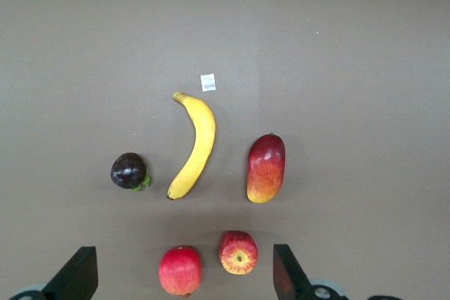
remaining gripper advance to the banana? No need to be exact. 35 cm
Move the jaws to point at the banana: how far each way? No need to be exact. 0 cm to the right; 7 cm up
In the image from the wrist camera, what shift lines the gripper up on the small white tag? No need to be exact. 1 cm to the right; 14 cm up
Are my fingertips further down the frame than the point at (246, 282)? no
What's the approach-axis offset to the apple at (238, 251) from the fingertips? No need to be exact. 32 cm
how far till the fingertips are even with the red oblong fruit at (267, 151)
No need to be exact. 33 cm
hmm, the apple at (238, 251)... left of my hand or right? right
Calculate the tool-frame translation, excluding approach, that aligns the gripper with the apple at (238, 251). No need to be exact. 6 cm to the right; 15 cm down
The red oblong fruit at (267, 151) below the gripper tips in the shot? no
